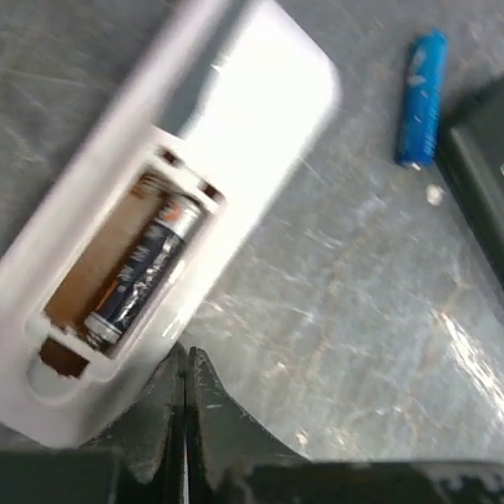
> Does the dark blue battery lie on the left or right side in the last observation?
Right
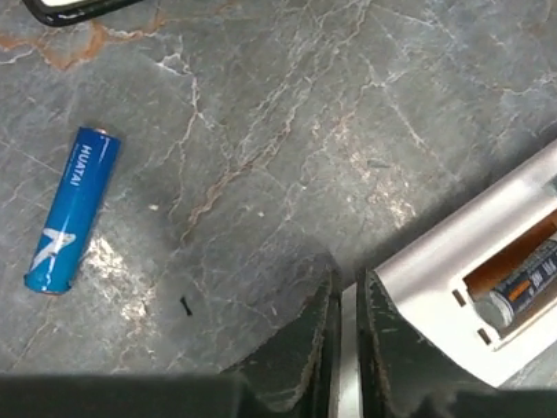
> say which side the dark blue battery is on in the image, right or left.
Left
